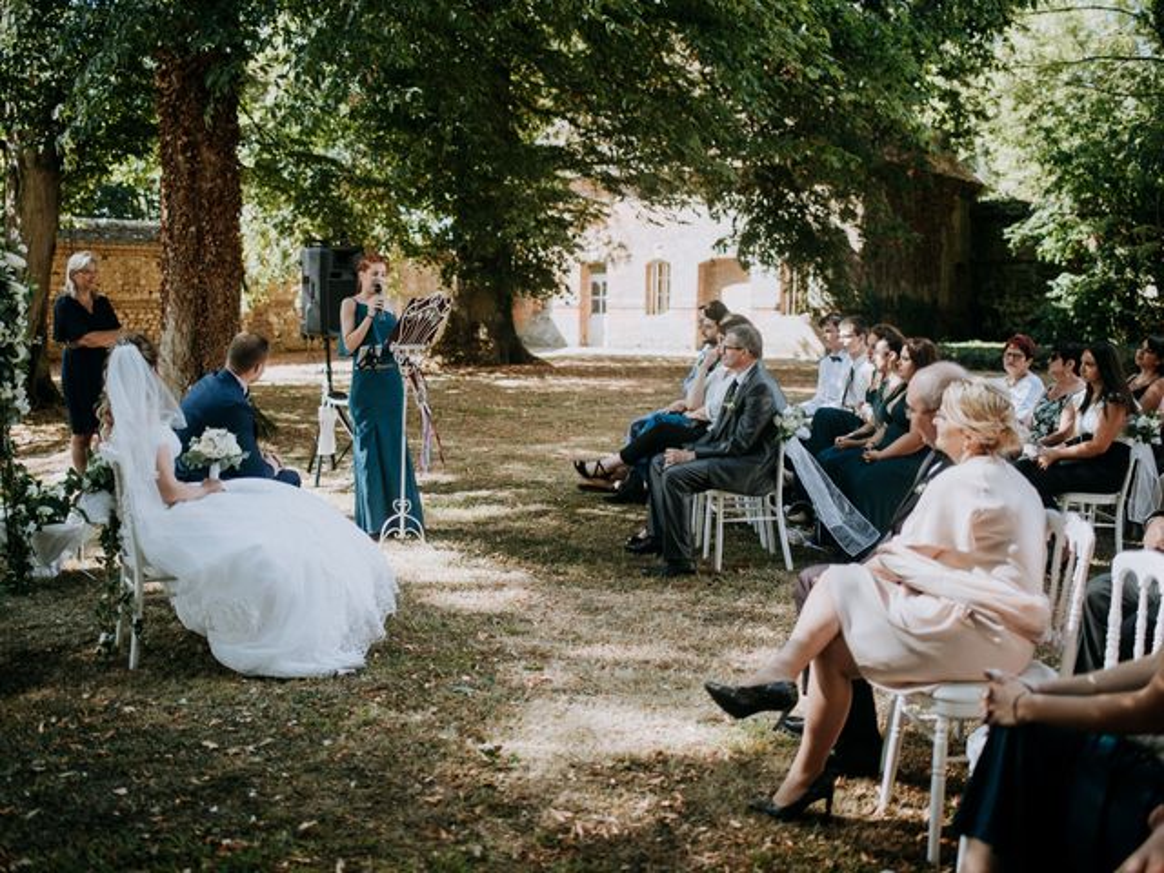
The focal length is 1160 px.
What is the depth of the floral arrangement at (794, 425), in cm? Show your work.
Edges: (789, 405), (789, 440)
True size ≈ 20.9 cm
Apparent size = 440 - 405 = 35 px
Depth = focal length * true size / apparent size = 1160 * 20.9 / 35 = 692.7 cm
